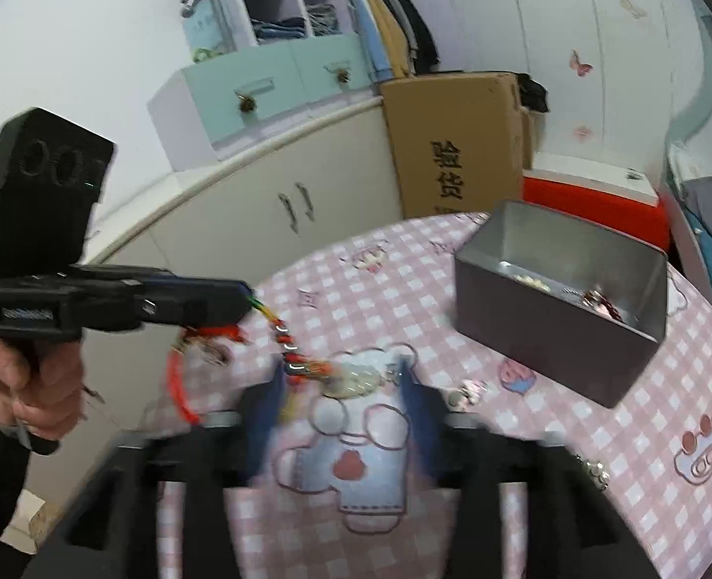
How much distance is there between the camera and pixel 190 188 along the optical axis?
0.580m

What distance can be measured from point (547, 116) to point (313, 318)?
1.574 meters

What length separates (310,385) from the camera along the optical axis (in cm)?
21.3

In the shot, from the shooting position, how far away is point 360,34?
88.7cm

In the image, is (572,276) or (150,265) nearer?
(572,276)

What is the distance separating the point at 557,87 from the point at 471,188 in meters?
0.828

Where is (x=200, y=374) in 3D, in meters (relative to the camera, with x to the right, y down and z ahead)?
(-0.137, 0.076, 0.241)

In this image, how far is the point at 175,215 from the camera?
0.566 metres

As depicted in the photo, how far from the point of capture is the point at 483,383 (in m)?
0.183

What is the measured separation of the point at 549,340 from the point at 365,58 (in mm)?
1221

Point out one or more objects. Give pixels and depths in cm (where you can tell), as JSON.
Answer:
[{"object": "pale jade pendant", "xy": [354, 382], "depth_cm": 20.8}, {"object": "cord", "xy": [287, 345]}]

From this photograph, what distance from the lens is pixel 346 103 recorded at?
0.974 meters

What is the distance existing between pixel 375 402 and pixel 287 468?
7.2cm

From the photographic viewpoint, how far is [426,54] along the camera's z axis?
1.091 metres

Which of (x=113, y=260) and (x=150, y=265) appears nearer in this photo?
(x=113, y=260)

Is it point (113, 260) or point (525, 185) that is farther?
point (525, 185)

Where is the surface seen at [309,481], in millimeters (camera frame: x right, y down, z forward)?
(-26, 115, 157)

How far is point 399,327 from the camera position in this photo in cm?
23.8
